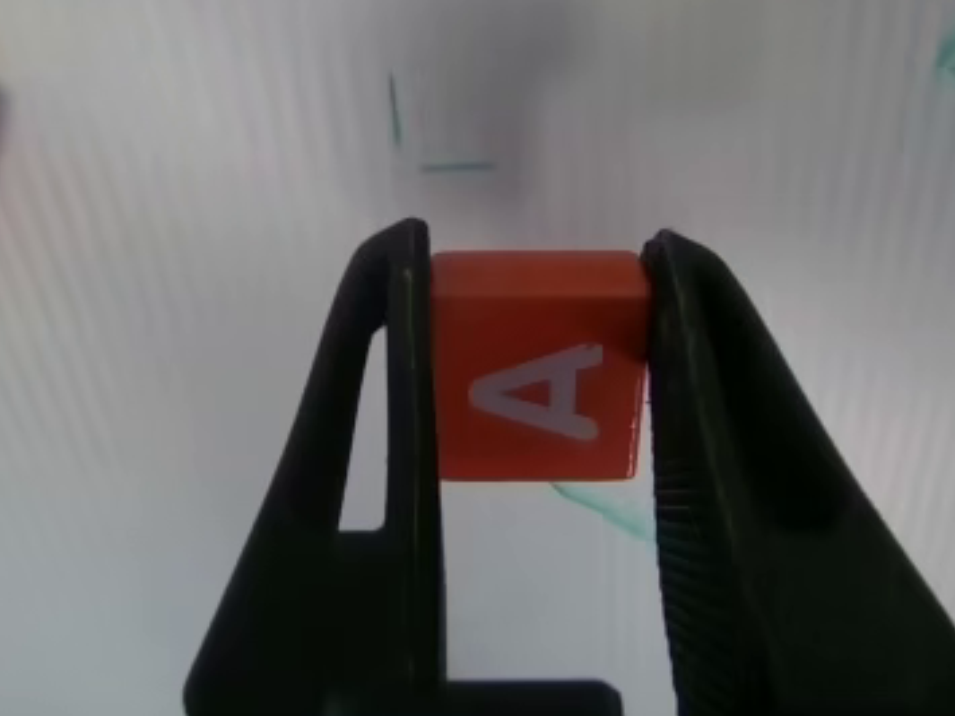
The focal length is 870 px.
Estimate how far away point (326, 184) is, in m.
0.15
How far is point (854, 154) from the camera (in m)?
0.15
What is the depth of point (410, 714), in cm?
6.1
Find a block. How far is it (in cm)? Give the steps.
Location: (539, 370)
Opposite edges: (539, 251), (539, 480)
Size in the image = 480 − 251 = 229 px
Physical size ≈ 3.2 cm
Depth = focal length × physical size ÷ size in the image = 870 × 3.2 ÷ 229 = 12.2 cm
